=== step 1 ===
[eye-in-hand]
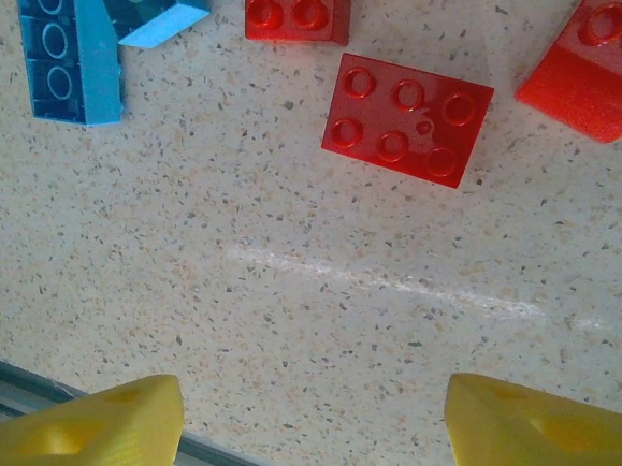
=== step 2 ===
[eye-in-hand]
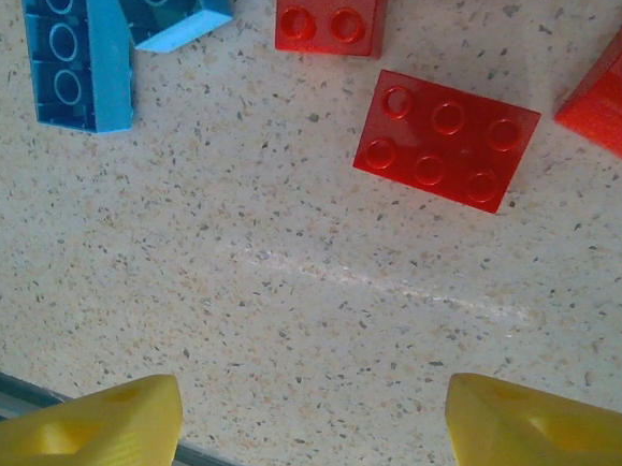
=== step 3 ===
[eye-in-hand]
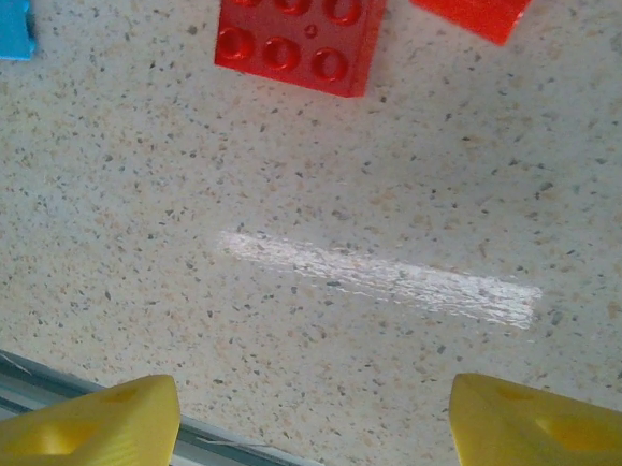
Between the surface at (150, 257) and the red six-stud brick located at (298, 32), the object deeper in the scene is the surface at (150, 257).
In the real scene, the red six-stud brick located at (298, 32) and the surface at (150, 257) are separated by 0.13m, point to point.
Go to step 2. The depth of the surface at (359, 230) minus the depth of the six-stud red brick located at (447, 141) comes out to 0.04m.
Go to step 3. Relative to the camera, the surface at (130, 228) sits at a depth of 0.20m.
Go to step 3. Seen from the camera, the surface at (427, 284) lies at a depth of 0.16m.
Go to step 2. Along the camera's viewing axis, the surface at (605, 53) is 0.12m out.
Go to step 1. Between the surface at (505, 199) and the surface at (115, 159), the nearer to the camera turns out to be the surface at (505, 199).
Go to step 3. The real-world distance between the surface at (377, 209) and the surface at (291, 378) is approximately 0.09m.
